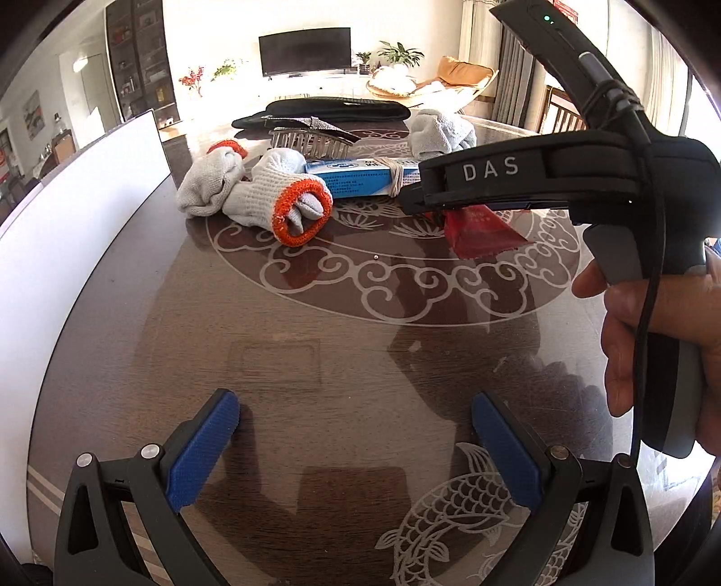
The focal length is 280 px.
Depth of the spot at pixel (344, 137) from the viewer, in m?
Around 0.222 m.
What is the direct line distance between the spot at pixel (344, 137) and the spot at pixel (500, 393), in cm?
It comes to 24.2 cm.
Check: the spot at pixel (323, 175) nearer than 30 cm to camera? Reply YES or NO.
YES
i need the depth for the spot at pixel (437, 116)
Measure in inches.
The camera is 6.8 in from the spot at pixel (437, 116).
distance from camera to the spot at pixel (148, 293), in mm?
Maybe 155 mm.
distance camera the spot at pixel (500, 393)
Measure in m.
Roughly 0.116 m.
